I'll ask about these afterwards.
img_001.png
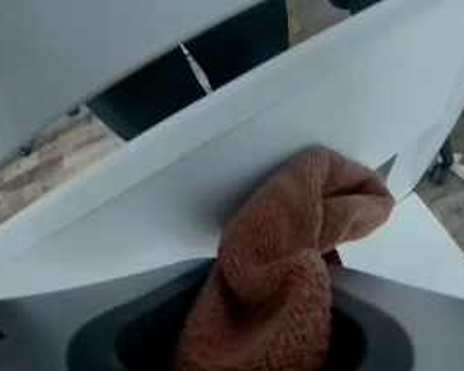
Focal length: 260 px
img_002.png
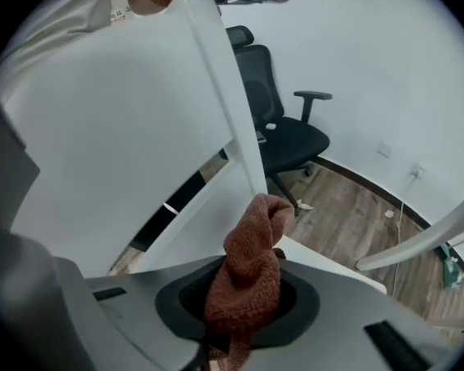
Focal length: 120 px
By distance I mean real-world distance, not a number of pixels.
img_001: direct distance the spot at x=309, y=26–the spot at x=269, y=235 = 114.2 centimetres
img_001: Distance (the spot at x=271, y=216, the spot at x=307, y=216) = 1.4 centimetres
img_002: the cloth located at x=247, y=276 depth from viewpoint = 7.0 centimetres
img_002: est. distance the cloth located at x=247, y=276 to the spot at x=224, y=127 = 10.9 centimetres
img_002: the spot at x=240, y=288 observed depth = 6.6 centimetres
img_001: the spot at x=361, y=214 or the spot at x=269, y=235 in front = The spot at x=269, y=235
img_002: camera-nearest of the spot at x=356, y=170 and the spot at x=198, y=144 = The spot at x=198, y=144
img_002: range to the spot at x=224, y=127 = 9.0 centimetres
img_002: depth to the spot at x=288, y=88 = 68.2 centimetres
